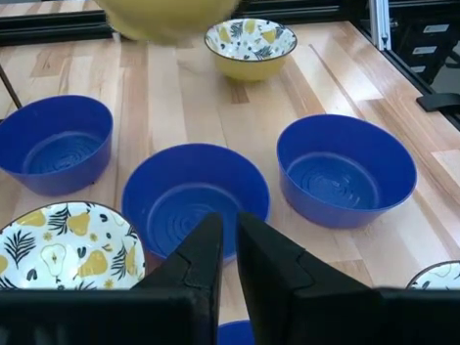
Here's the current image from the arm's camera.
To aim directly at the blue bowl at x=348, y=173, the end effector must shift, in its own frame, down.
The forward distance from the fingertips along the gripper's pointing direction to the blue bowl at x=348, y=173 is 224 mm.
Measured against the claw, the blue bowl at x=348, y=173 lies right.
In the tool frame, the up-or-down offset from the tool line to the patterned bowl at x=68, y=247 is 94 mm down.
